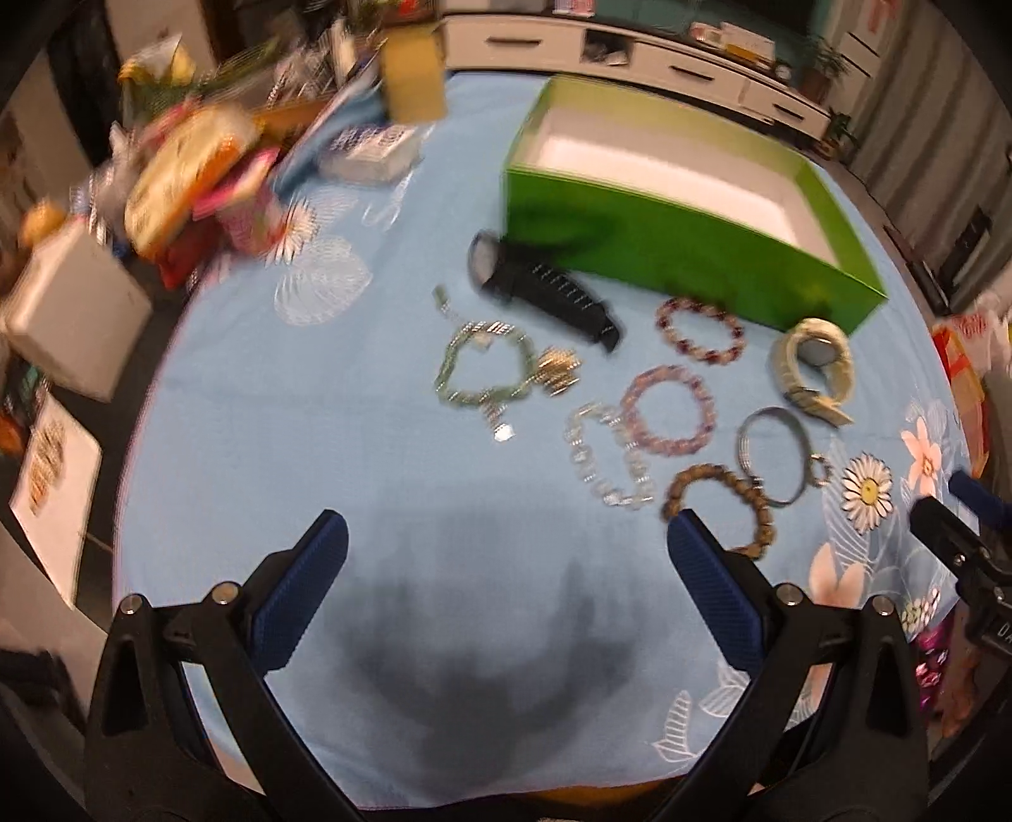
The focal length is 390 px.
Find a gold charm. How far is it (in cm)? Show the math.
Position in the image: (556, 367)
Edge pixels: (553, 396), (561, 349)
Apparent size = sqrt((561 - 553)^2 + (396 - 349)^2) = 48 px
Real size: about 2.5 cm
Distance = focal length * real size / apparent size = 390 * 2.5 / 48 = 20.3 cm
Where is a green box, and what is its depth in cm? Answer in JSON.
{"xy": [676, 229], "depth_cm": 19.2}
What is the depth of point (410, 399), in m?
0.204
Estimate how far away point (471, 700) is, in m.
0.139
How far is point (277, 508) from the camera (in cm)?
17.4
